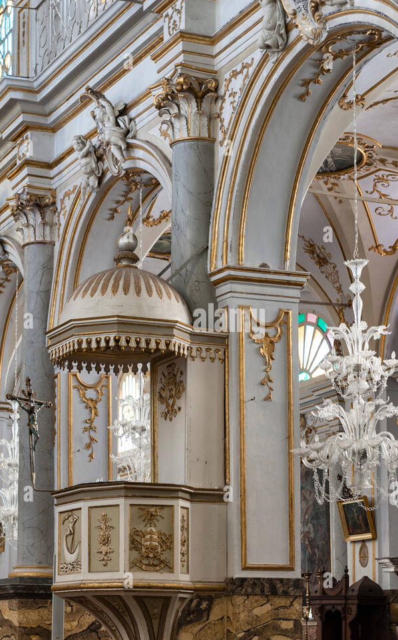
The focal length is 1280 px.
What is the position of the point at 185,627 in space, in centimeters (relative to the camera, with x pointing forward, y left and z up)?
(961, 10, -232)

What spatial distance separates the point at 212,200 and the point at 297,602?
10.8ft

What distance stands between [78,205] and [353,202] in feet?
16.8

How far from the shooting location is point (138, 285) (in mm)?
9868

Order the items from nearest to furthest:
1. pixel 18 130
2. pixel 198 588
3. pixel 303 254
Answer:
pixel 198 588
pixel 18 130
pixel 303 254

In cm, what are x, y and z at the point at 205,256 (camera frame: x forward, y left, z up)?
(1035, -5, 51)

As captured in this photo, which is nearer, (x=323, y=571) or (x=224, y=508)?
(x=224, y=508)

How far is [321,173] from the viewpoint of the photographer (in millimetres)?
16114

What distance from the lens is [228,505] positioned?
9.83 meters

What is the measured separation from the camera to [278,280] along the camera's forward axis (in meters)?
10.3

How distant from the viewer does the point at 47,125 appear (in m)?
14.1

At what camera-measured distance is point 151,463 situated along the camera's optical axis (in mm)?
10361

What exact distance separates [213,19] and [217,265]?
219cm

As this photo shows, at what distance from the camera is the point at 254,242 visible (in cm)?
1025

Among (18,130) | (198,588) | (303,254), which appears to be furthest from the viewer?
(303,254)

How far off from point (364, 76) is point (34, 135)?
3908 mm

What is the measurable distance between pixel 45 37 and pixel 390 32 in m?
6.42

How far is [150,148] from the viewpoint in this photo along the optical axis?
11.6 m

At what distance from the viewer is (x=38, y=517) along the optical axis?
13565mm

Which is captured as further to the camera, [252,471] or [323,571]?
[323,571]

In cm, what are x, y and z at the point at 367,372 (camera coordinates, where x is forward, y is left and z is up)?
(1303, -172, -53)

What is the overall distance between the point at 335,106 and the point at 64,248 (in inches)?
161

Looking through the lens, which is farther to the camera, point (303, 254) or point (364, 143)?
point (303, 254)
